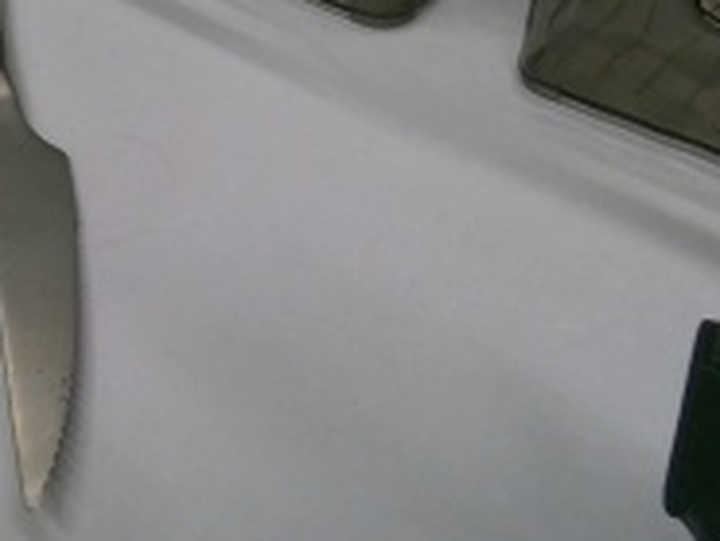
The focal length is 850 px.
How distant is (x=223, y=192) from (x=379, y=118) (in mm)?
45

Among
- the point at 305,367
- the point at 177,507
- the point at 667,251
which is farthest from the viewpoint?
the point at 667,251

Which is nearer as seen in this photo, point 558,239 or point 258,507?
point 258,507

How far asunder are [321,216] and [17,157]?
0.075m

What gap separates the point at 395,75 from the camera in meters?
0.224

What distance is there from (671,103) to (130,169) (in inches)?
4.83

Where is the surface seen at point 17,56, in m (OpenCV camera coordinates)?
(-0.096, -0.061, 0.226)

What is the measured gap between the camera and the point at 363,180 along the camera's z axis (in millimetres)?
198

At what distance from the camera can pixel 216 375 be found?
0.525 ft

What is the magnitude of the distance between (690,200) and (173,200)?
11.2cm

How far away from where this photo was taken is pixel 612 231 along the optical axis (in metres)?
0.190

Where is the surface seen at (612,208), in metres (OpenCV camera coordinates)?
(0.052, -0.013, 0.195)

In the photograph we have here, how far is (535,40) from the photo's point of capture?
8.46 inches

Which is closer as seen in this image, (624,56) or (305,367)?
(305,367)

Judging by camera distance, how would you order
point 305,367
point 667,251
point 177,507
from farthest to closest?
point 667,251 → point 305,367 → point 177,507

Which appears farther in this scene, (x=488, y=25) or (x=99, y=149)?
(x=488, y=25)

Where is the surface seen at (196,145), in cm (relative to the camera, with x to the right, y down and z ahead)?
(-4.0, -3.0, 20.4)

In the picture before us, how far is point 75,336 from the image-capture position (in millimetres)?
163

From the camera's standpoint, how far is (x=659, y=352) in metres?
0.170

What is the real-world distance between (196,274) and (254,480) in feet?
0.162

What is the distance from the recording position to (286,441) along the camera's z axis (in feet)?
0.499

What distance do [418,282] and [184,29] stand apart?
11.0cm

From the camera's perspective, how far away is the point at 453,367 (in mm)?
165
